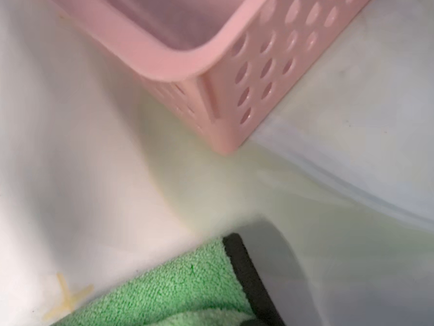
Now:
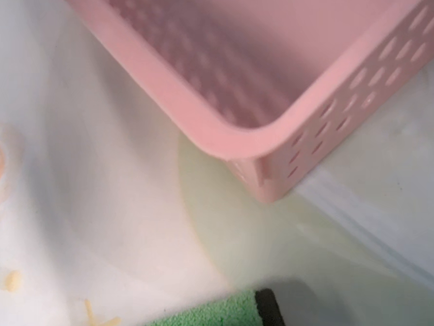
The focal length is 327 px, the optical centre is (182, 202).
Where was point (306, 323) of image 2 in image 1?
[272, 262]
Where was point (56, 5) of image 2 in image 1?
out of view
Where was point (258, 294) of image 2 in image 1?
[226, 239]
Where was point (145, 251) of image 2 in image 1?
[113, 218]
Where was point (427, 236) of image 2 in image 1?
[377, 165]
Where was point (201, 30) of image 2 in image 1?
[151, 0]
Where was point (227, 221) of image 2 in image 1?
[191, 177]
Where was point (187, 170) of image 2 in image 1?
[148, 135]
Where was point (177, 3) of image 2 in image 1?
out of view
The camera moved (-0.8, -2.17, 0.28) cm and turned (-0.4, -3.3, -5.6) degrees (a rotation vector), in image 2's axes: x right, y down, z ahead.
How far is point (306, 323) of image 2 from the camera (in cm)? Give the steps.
Match in image 1: (272, 262)
Lens distortion: small, but non-square pixels can throw off triangulation
Depth ~ 15.0 cm
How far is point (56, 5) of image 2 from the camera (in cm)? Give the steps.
Match in image 1: out of view, so can't triangulate
Depth ~ 25.0 cm
